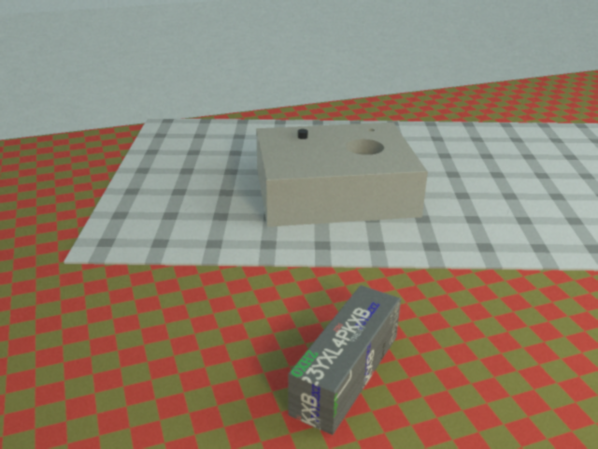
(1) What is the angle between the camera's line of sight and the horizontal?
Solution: Roughly 31 deg.
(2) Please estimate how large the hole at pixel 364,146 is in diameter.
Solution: Roughly 3.8 cm.
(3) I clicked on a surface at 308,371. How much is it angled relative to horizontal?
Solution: Roughly 0 deg.
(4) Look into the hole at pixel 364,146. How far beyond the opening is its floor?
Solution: Roughly 1.5 cm.
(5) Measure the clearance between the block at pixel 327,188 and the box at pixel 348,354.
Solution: Roughly 14.3 cm.
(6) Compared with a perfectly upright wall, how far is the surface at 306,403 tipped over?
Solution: Roughly 0 deg.
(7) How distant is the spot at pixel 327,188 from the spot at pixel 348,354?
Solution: Roughly 21.3 cm.
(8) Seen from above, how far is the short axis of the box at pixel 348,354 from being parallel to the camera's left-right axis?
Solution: Roughly 29 deg.
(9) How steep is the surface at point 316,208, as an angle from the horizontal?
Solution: Roughly 90 deg.
